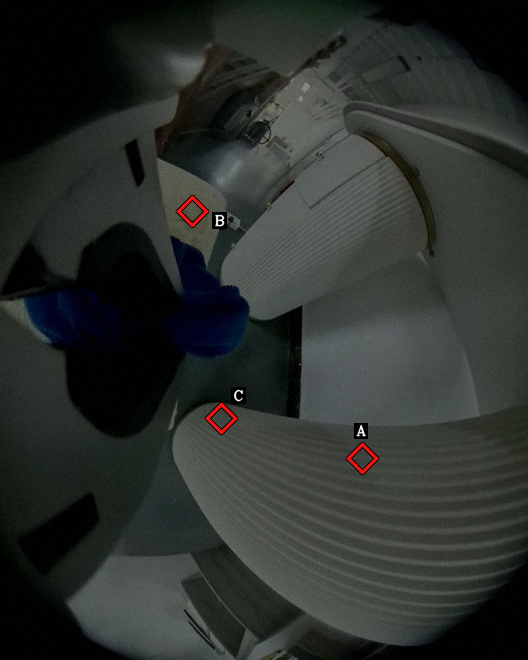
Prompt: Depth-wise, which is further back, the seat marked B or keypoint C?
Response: Keypoint C is farther.

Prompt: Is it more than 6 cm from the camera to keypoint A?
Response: Yes

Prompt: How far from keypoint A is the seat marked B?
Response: Best guess: 35.0 cm.

